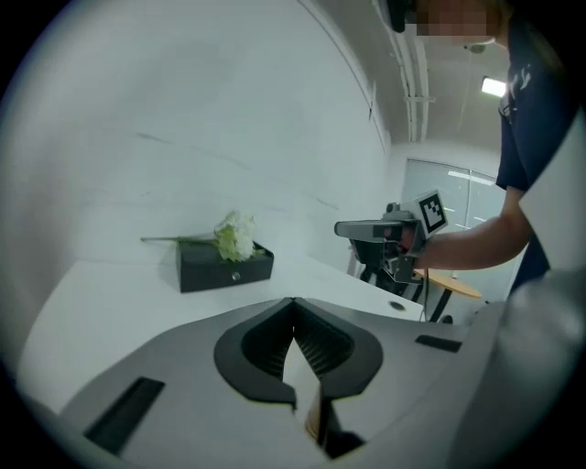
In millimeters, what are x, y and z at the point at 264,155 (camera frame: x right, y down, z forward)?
(-91, -258, 426)

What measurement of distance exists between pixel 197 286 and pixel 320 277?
1.343 feet

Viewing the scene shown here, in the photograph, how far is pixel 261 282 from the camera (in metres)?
0.374

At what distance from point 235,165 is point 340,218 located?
0.787 metres

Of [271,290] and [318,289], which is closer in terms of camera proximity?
[271,290]

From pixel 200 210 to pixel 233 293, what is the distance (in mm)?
238

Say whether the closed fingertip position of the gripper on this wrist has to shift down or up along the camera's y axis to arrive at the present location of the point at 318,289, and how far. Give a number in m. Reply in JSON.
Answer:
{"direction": "down", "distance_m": 0.128}

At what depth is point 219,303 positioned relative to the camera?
0.249m

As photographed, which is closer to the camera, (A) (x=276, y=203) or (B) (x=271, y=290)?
(B) (x=271, y=290)

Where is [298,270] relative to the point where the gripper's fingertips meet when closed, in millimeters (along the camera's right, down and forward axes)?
(18, 96, 409)

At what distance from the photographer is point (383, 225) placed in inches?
7.42

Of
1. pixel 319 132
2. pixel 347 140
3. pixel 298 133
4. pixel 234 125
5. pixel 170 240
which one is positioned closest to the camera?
pixel 170 240

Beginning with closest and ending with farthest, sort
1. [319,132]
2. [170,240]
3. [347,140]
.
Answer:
[170,240] < [319,132] < [347,140]

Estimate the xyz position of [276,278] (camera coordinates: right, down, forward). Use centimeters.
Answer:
(-4.8, 14.5, 42.2)

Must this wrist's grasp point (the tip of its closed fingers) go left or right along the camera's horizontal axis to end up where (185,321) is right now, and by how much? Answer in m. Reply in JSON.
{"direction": "left", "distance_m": 0.189}

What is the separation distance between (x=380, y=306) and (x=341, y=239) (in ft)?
2.452

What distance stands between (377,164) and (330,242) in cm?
120.0

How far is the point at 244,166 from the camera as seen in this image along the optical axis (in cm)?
39.3

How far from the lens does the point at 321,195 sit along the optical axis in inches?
28.50

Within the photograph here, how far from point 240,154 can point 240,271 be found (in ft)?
1.101

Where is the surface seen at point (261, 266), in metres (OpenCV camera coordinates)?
(-0.082, 0.093, 0.367)

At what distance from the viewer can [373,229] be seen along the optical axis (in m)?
0.194

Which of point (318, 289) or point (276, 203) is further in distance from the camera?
point (276, 203)

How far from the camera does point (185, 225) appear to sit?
1.044 ft

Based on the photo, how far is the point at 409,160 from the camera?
1713mm

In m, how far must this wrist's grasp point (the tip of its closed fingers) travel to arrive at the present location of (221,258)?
0.253

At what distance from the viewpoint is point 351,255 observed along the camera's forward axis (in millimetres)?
1419
